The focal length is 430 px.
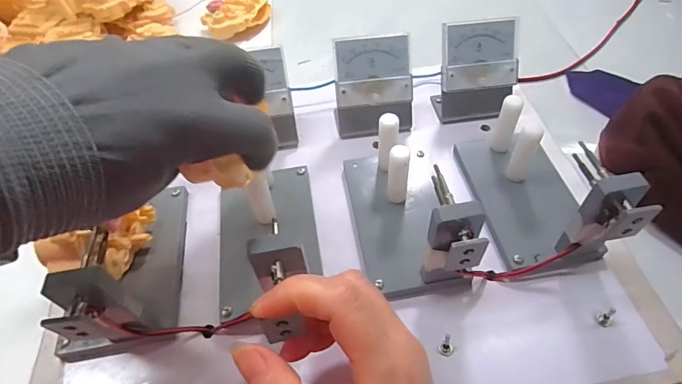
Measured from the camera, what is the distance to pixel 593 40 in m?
0.561

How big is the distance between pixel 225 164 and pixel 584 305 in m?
0.246

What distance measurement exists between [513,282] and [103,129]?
256 mm

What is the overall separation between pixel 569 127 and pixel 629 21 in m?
0.249

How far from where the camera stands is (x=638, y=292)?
11.01 inches

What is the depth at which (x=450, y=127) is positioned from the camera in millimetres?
383

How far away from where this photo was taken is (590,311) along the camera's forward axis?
0.274 meters

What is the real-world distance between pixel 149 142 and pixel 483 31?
11.44 inches

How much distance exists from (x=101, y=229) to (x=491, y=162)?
282mm

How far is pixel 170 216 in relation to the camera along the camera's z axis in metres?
0.324

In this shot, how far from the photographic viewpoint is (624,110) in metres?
0.444

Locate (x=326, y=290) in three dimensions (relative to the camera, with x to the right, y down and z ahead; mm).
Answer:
(-6, 43, 189)

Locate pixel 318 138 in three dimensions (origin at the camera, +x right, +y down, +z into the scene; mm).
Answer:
(-19, -48, 379)

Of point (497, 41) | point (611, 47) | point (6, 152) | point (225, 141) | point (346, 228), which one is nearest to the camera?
point (6, 152)

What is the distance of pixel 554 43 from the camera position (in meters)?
0.562

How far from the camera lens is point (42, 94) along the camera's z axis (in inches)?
5.76

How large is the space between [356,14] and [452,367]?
1.794ft

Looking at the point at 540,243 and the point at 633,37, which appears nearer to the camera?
the point at 540,243

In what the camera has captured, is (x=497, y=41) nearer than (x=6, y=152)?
No

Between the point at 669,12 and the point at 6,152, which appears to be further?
the point at 669,12

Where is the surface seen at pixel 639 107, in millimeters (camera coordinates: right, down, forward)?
(303, -85, 420)

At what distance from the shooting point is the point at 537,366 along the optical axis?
257 mm

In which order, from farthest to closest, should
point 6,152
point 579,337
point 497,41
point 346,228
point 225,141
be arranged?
point 497,41
point 346,228
point 579,337
point 225,141
point 6,152
